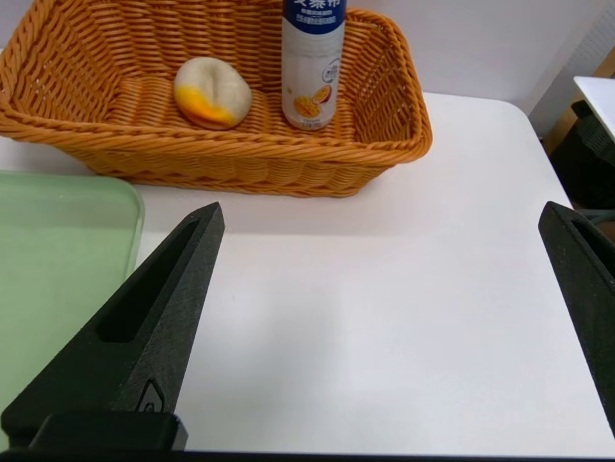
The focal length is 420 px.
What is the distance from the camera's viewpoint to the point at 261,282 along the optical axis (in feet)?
1.037

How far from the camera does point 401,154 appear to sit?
0.287 meters

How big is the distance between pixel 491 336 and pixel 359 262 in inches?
4.65

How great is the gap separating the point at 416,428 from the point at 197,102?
0.995ft

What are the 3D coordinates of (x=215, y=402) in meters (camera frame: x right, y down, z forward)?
(-0.056, 0.106, 0.263)

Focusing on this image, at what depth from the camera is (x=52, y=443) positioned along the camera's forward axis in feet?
0.202

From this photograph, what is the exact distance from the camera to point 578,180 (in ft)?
4.951

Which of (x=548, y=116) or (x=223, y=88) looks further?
(x=548, y=116)

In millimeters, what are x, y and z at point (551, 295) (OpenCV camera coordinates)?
(210, 55, 339)

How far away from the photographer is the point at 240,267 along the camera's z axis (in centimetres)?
32.2

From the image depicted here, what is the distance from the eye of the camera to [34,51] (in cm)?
31.3

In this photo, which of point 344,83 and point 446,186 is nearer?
point 446,186

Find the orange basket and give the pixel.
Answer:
(187, 161)

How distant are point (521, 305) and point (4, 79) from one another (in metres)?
0.402

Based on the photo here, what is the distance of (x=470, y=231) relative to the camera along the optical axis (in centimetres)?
37.0

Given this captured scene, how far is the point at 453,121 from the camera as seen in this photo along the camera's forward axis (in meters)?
0.459

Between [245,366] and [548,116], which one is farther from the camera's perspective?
[548,116]

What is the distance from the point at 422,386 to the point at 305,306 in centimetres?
10.0
